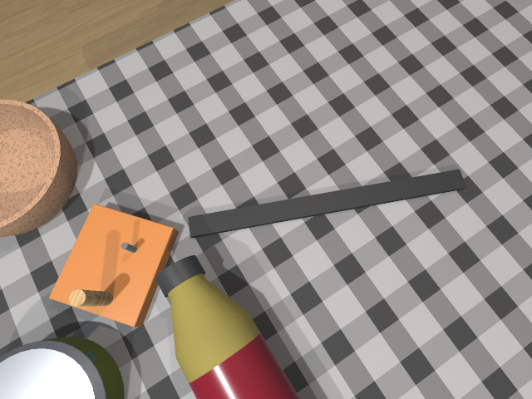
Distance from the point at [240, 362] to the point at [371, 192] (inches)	6.2
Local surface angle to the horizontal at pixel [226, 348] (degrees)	15
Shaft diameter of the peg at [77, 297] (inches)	0.4
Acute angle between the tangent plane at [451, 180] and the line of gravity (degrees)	90
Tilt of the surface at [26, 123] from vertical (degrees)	15
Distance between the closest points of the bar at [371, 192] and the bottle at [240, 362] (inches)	0.9
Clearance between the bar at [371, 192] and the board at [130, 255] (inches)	0.4
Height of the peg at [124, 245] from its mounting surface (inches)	0.7
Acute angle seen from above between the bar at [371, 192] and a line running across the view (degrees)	10
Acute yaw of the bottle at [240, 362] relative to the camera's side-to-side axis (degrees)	57
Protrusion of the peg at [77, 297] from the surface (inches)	1.4
